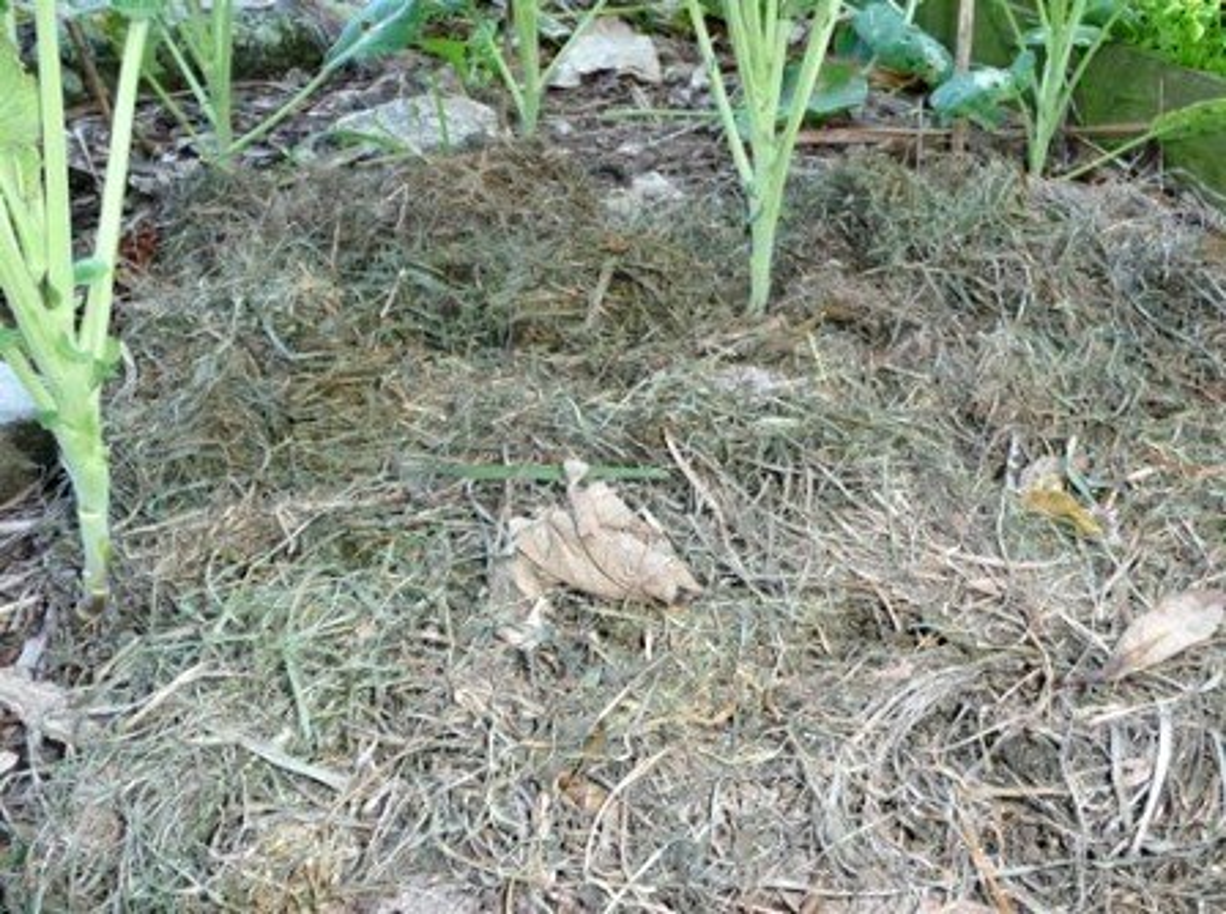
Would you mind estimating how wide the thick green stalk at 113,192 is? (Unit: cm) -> 1.3 cm
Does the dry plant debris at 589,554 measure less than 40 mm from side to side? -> No
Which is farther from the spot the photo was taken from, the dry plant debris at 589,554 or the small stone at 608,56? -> The small stone
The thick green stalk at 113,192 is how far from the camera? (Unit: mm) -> 1317 mm
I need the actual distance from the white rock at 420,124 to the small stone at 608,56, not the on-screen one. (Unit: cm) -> 25.1 cm
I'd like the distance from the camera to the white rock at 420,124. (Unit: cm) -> 190.0 cm
